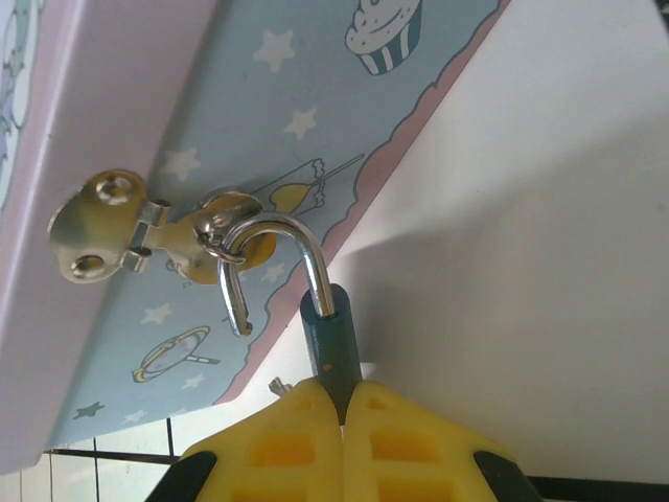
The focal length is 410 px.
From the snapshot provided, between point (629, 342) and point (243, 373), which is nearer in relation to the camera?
point (629, 342)

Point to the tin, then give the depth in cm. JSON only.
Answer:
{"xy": [293, 105], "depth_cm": 7.9}

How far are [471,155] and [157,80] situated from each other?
2.53 inches

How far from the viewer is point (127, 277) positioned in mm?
82

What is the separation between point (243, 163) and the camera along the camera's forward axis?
8.1cm

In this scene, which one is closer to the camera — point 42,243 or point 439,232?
point 42,243

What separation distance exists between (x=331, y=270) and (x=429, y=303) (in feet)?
0.10

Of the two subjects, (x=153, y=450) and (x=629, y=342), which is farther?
(x=153, y=450)

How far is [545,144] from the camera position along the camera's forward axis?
0.08 meters

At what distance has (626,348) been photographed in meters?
0.07

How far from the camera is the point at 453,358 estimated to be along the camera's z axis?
9.2 cm

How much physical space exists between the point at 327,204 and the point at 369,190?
1.2cm

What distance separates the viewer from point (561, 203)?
7.8 cm

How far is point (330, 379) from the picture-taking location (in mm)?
92

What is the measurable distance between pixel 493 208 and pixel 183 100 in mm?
64

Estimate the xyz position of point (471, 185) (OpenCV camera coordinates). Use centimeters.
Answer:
(3.0, -1.5, 9.1)

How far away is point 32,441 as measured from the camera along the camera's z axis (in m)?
0.10

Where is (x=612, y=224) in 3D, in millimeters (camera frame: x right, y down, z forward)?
(49, -6, 73)

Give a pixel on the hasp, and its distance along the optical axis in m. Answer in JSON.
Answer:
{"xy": [106, 224], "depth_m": 0.070}
